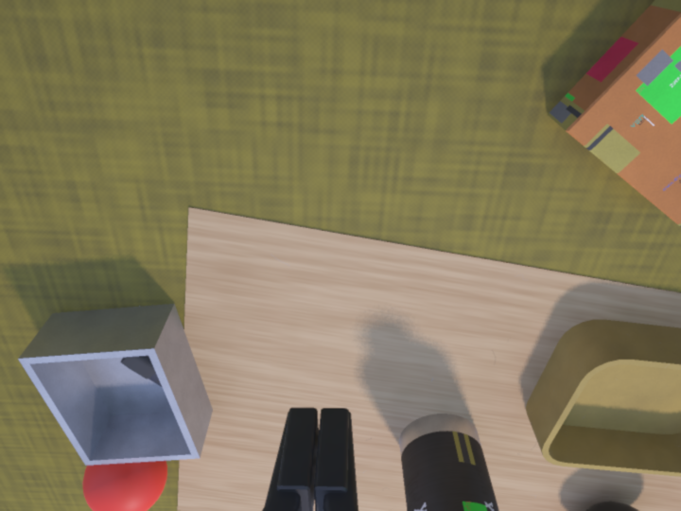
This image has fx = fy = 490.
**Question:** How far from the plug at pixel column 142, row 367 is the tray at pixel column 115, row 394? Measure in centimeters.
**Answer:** I get 4.5 cm.

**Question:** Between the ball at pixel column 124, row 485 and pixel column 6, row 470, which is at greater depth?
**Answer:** That's pixel column 6, row 470.

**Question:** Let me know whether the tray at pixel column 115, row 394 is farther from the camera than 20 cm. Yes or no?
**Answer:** yes

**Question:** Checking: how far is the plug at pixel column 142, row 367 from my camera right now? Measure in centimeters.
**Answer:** I'd estimate 31.9 cm.

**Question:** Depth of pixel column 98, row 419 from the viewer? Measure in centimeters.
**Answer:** The camera is 34.1 cm from pixel column 98, row 419.

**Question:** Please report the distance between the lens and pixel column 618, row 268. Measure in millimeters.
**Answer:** About 290 mm from the camera.

